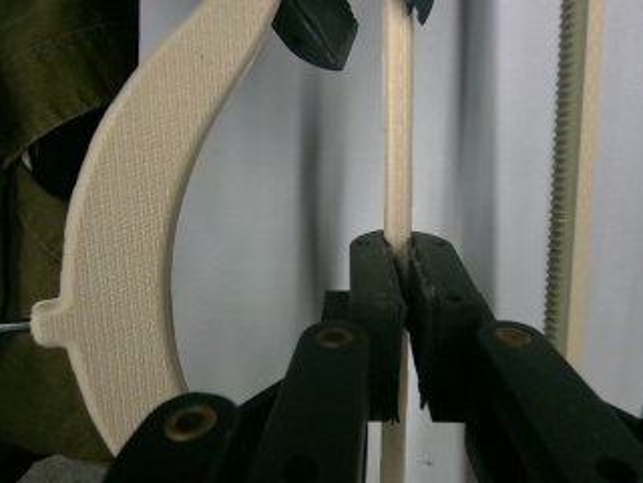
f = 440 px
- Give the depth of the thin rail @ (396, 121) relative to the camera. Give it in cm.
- 8 cm
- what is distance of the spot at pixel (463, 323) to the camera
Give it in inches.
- 3 in
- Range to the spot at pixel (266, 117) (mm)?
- 164 mm
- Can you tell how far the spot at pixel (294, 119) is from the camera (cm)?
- 16 cm
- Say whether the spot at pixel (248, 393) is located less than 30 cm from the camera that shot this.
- Yes
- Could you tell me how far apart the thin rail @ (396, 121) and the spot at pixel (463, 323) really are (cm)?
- 4 cm
